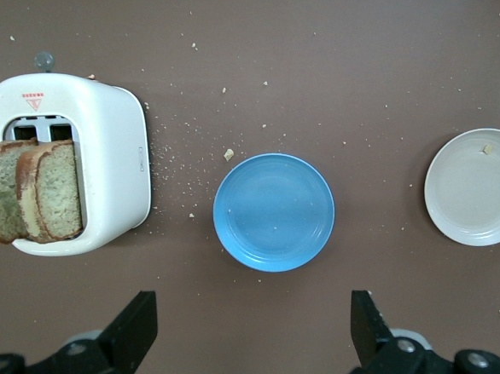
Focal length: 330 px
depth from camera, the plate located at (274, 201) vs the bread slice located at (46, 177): farther
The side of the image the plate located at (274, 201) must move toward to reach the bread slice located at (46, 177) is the left.
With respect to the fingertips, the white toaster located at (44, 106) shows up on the left side of the frame.
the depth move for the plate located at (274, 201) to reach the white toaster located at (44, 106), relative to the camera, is closer
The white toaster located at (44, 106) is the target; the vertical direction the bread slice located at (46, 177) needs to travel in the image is up.
